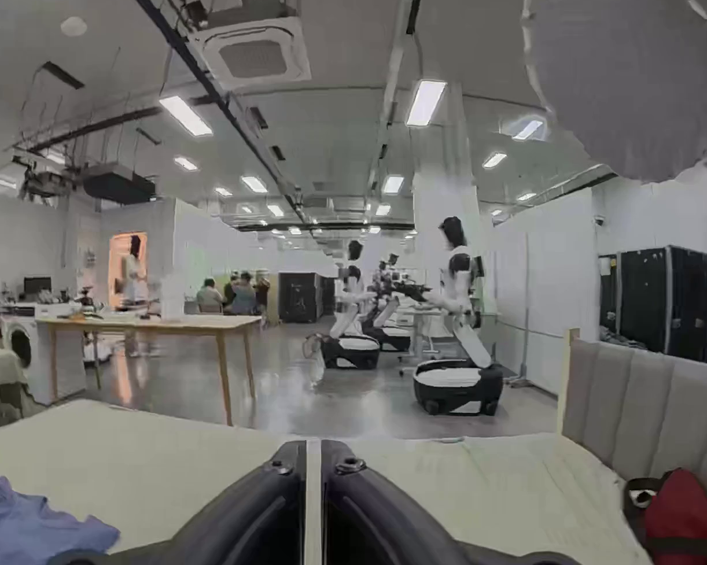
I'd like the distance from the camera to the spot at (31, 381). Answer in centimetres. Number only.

171

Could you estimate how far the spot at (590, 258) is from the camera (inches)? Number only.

87

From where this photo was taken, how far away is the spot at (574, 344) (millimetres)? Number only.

975

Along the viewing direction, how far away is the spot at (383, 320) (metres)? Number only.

5.08

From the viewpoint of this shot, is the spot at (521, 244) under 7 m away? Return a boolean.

true

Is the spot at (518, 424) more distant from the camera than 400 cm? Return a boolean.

false

